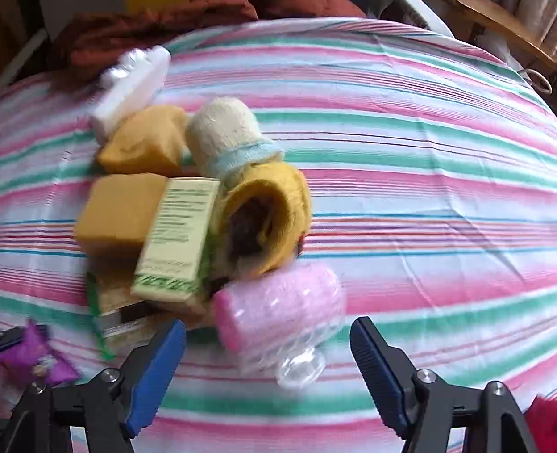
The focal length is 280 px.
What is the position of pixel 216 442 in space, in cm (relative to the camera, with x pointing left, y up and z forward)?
(3.5, -12.3, 12.0)

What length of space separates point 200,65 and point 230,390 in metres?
0.27

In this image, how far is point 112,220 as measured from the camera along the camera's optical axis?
0.14 meters

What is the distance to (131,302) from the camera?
0.448 feet

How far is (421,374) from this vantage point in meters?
0.07

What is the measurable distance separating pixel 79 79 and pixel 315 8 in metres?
0.31

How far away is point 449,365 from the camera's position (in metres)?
0.13

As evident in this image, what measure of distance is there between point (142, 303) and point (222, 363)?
5.7 centimetres

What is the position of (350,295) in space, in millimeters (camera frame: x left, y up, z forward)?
(-42, -40, 153)

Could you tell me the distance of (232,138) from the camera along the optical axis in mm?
152

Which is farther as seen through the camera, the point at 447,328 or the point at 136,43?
the point at 136,43

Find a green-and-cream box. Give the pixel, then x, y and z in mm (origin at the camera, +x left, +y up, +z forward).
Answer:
(177, 241), at (48, -7, 125)

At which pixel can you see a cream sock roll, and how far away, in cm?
(224, 129), 15.3 cm

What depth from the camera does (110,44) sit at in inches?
8.76

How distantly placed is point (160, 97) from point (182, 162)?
0.09 m

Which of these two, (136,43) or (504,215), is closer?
(504,215)

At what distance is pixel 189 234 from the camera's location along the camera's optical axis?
0.417ft

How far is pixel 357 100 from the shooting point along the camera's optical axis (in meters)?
0.21

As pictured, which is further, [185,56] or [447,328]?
[185,56]
